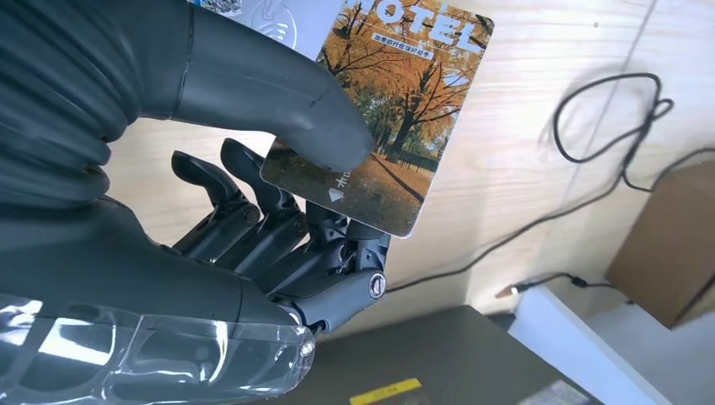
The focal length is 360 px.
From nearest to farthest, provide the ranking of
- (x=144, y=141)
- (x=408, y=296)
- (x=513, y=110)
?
1. (x=144, y=141)
2. (x=513, y=110)
3. (x=408, y=296)

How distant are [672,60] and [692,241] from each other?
0.237m

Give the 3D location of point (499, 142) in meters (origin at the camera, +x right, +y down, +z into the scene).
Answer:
(0.143, -0.065, 0.362)

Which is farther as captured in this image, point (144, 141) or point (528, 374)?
point (528, 374)

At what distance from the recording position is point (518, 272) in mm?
512

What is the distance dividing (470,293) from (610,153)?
0.243m

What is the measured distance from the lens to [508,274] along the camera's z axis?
0.504 metres

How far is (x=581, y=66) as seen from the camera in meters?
0.344

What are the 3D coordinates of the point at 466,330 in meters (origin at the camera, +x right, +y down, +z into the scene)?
(0.135, 0.151, 0.444)

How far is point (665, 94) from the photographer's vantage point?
406 mm

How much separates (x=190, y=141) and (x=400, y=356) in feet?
1.000

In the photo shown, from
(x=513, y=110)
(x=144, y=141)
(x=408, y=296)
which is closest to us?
(x=144, y=141)

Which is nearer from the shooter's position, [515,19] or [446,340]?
[515,19]

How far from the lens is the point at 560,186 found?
0.435 meters

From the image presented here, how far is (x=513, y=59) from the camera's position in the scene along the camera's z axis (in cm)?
31.3

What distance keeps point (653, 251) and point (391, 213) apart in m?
0.572

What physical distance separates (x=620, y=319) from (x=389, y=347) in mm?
562

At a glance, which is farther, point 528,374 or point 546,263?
point 546,263

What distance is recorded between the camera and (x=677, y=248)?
48.2 centimetres

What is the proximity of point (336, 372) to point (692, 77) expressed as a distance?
20.11 inches

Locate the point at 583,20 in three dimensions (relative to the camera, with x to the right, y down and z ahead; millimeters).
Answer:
(199, -164, 316)

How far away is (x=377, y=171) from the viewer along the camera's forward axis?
0.129 m

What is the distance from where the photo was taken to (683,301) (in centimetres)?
49.3
